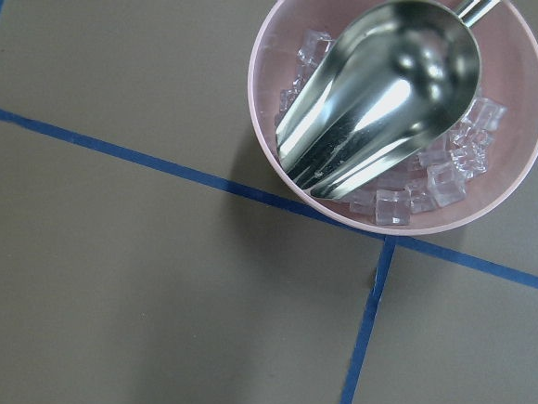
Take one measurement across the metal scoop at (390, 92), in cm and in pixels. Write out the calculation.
True size ≈ 9.8 cm
Edge pixels: (345, 31), (428, 142)
Size in pixels = √((428 − 345)² + (142 − 31)²) = 139 px
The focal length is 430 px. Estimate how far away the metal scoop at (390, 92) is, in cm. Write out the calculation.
Depth = focal length × true size ÷ size in pixels = 430 × 9.8 ÷ 139 = 30.3 cm
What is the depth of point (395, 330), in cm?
35.6
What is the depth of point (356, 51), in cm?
30.2
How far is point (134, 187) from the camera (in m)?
0.372
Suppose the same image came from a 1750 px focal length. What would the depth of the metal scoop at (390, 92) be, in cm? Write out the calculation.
Depth = focal length × true size ÷ size in pixels = 1750 × 9.8 ÷ 139 = 123.4 cm
